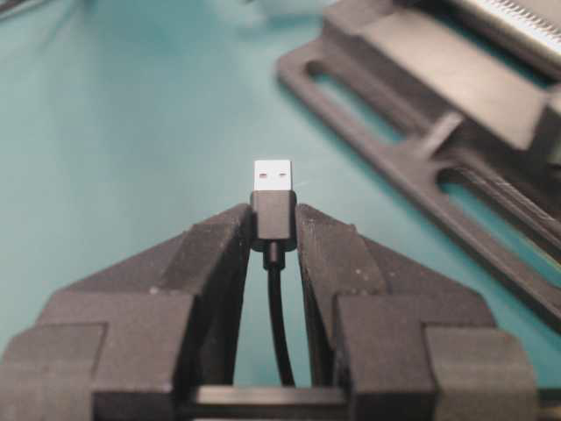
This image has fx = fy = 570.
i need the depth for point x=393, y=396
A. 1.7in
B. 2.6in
B. 2.6in
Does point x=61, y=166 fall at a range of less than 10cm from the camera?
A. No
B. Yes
A. No
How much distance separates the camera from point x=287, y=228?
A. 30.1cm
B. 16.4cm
B. 16.4cm
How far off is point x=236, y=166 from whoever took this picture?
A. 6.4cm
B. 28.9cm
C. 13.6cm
B. 28.9cm
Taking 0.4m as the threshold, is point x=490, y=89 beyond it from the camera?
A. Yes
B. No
B. No
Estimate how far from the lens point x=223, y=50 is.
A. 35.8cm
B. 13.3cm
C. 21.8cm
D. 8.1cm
A. 35.8cm
